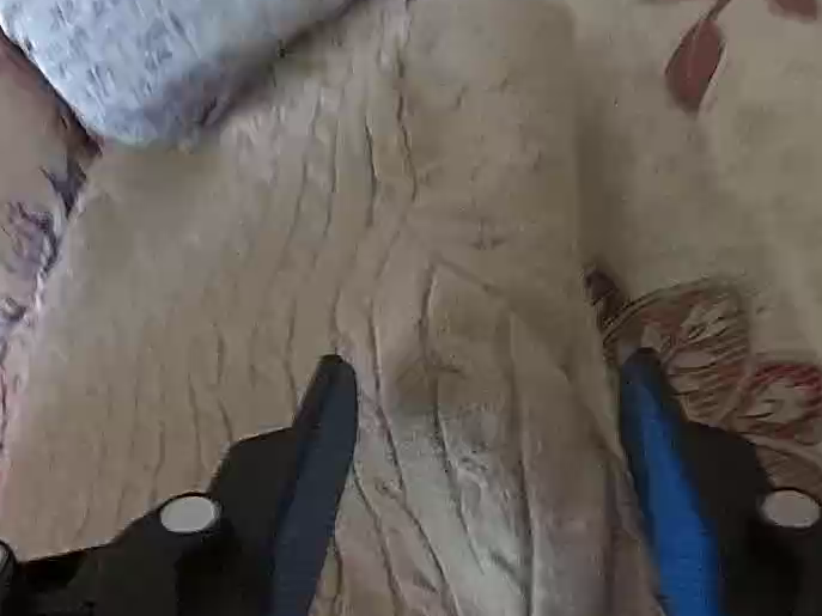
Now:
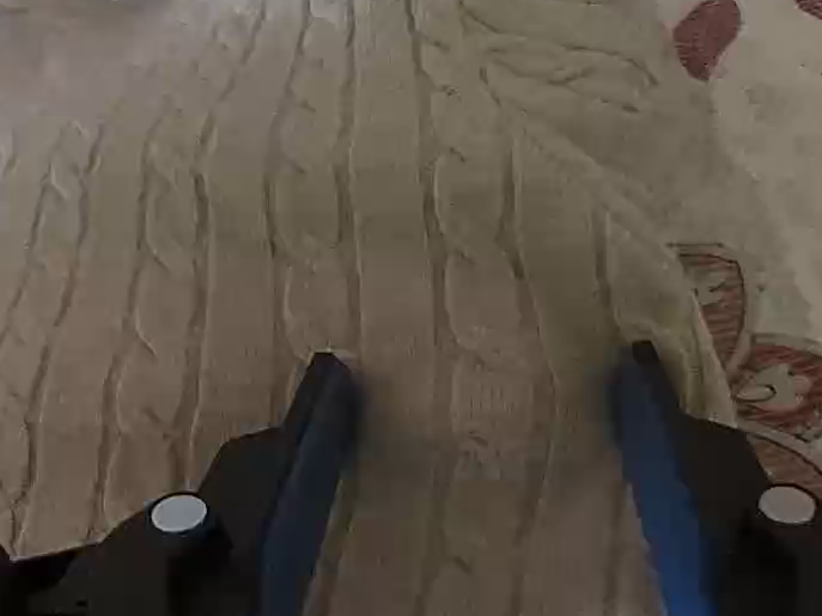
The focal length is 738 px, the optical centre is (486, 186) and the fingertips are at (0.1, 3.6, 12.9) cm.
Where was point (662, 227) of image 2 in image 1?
[668, 272]
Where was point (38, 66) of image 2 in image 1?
[128, 240]
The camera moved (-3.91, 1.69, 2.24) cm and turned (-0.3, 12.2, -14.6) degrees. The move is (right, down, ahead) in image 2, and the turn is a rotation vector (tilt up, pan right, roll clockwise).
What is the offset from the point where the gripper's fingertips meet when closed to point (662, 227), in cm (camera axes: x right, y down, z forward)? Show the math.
Match in image 1: (668, 272)
Lens distortion: small
Corrected for the turn = (668, 272) rotated by (0.3, -12.2, 14.6) degrees = (483, 288)
Disparity in x = 483 - 662 = -179 px
Pixels from centre = 483 - 486 = -3 px
Depth = (focal length * move right - pixels from centre * move ahead) / disparity = (738 * (-3.91) - (-3) * 2.24) / (-179) = (-2885.58 - (-6.72)) / (-179) = -2878.86 / (-179) = 16.1 cm
Right of the camera = (x - centre x) * depth / focal length = (662 - 486) * 16.1 / 738 = 3.8 cm
Down from the camera = (y - centre y) * depth / focal length = (227 - 186) * 16.1 / 738 = 0.9 cm
Offset = (right, down, depth) - fingertips = (3.8, 0.9, 16.1) - (0.1, 3.6, 12.9) = (3.7, -2.7, 3.2) cm
Would the fingertips close on that exact spot? no
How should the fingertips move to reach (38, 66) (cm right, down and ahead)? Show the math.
Match in image 1: (128, 240)
Lens distortion: too large to triangulate
Depth by eye: about 21.1 cm
Right of the camera: about -14.9 cm
Down from the camera: about -4.0 cm
Offset = (right, down, depth) - fingertips = (-14.9, -4.0, 21.1) - (0.1, 3.6, 12.9) = (-15.0, -7.6, 8.2) cm
Would the fingertips close on that exact spot? no
